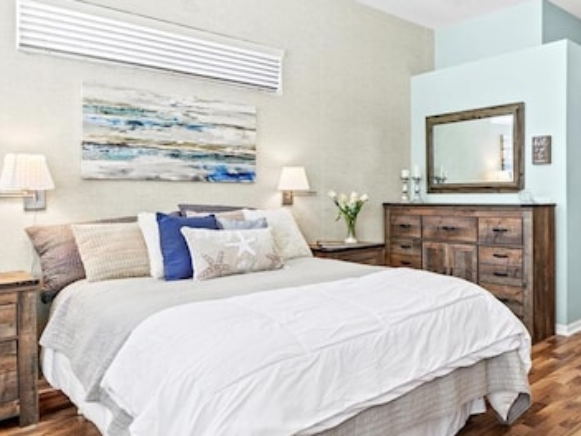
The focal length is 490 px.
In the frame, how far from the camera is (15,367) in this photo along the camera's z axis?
2840mm

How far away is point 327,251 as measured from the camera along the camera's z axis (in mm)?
3976

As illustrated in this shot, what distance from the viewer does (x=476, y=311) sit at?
2282mm

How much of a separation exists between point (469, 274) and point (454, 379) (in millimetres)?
2174

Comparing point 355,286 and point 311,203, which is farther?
point 311,203

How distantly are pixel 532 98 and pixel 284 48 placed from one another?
2.24 meters

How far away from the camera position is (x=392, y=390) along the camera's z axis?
74.4 inches

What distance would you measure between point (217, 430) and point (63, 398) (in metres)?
2.05

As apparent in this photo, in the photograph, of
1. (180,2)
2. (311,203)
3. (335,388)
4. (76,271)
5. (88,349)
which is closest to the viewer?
(335,388)

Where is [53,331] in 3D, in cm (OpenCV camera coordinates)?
(-122, 59, 289)

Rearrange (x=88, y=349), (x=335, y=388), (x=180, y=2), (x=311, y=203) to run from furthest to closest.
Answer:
(x=311, y=203), (x=180, y=2), (x=88, y=349), (x=335, y=388)

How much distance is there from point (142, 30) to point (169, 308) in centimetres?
225

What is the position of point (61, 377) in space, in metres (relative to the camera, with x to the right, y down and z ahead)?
(-1.18, 0.84, 2.91)

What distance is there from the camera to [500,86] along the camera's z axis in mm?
4302

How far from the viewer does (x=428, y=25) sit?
5190 mm

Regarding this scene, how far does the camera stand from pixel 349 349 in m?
1.83

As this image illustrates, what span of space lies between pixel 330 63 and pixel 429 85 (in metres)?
1.18

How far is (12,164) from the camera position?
304 centimetres

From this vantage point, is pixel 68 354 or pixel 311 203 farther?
pixel 311 203

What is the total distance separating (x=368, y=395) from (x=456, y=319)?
62 centimetres

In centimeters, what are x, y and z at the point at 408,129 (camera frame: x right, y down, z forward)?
(131, -97, 516)

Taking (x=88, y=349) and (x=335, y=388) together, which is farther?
(x=88, y=349)

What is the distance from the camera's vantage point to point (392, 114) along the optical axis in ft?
16.3
